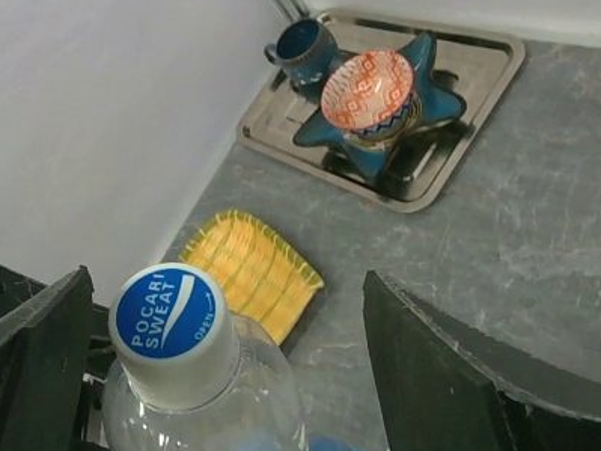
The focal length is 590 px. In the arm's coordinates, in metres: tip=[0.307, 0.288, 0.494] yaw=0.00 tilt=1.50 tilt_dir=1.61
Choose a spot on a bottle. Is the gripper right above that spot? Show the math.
Bottle: pixel (202, 404)
Where the gripper would land: (227, 284)
Error right in the image: about -0.022 m
Error up in the image: about -0.022 m
Image right, in the arm's axes = (cos(yaw), sin(yaw)) = (cos(0.00), sin(0.00)) = (1.000, 0.000)
Image up, in the arm's axes = (-sin(yaw), cos(yaw)) = (0.000, 1.000)
Move = error right * image right + error up * image up = -0.022 * (1.000, 0.000) + (-0.022) * (0.000, 1.000) = (-0.022, -0.022) m
Goal = tip + move = (0.307, 0.288) + (-0.022, -0.022) = (0.285, 0.266) m
Length of the move = sqrt((-0.022)^2 + (-0.022)^2) = 0.031 m
Lined up (within 0.02 m)? 0.031 >= 0.02, so no
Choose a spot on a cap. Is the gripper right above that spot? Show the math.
Cap: pixel (169, 322)
Where the gripper would land: (227, 284)
Error right in the image: about -0.012 m
Error up in the image: about -0.010 m
Image right, in the arm's axes = (cos(yaw), sin(yaw)) = (cos(0.00), sin(0.00)) = (1.000, 0.000)
Image up, in the arm's axes = (-sin(yaw), cos(yaw)) = (0.000, 1.000)
Move = error right * image right + error up * image up = -0.012 * (1.000, 0.000) + (-0.010) * (0.000, 1.000) = (-0.012, -0.010) m
Goal = tip + move = (0.307, 0.288) + (-0.012, -0.010) = (0.295, 0.278) m
Length of the move = sqrt((-0.012)^2 + (-0.010)^2) = 0.016 m
Lined up (within 0.02 m)? 0.016 < 0.02, so yes
